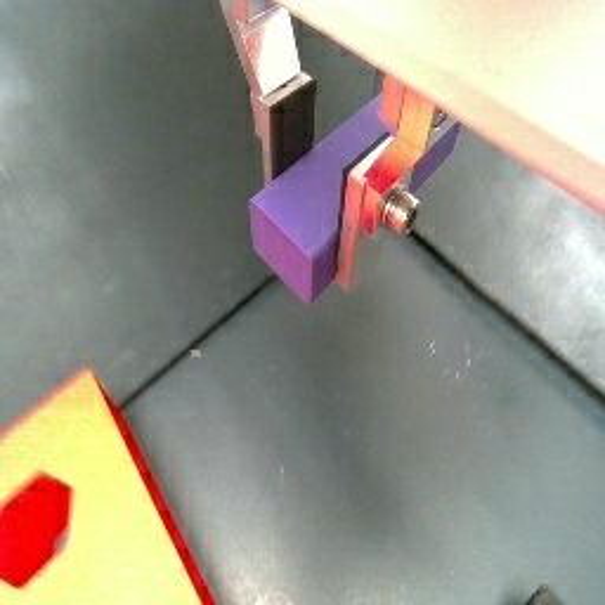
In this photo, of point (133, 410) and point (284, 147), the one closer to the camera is point (284, 147).
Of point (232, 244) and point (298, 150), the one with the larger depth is point (232, 244).
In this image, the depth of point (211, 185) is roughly 0.25 meters.
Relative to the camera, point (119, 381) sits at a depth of 0.23 meters.
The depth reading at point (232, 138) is 0.26 meters.
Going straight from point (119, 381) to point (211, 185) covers 0.11 meters.
